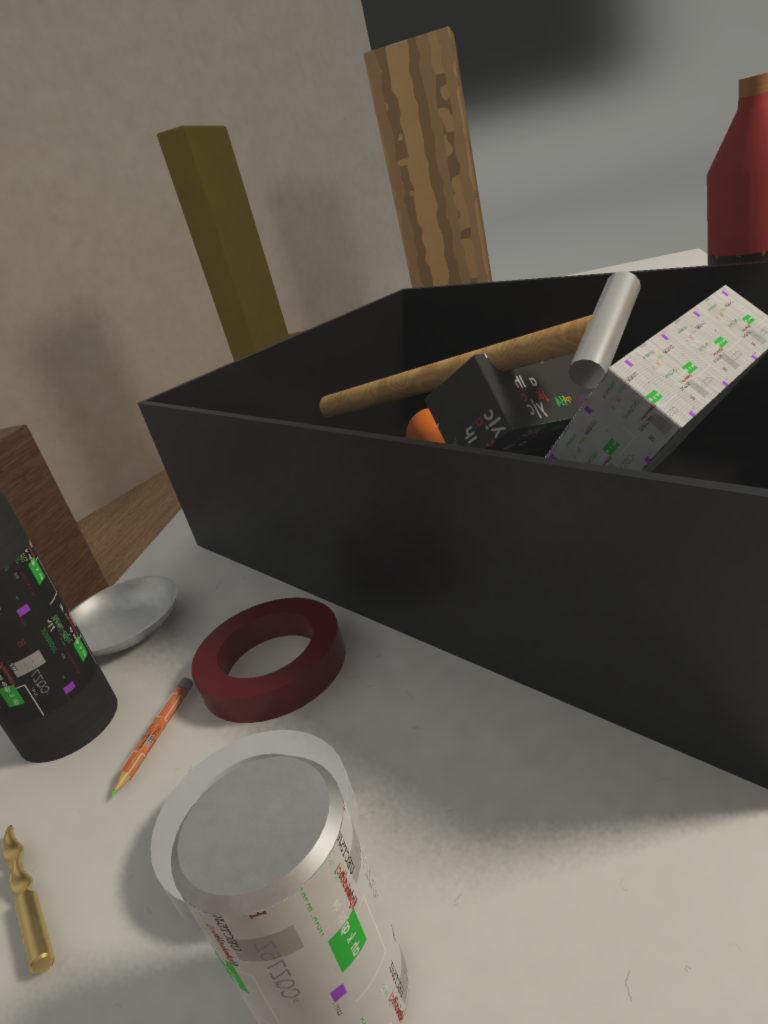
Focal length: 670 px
In reality, the roll of tape near (277, 685) is 0.110 m wide.
The camera is separated from the can by 0.224 m.
The direct distance between the roll of tape near (277, 685) and the can near (290, 897) works out to 0.247 m.
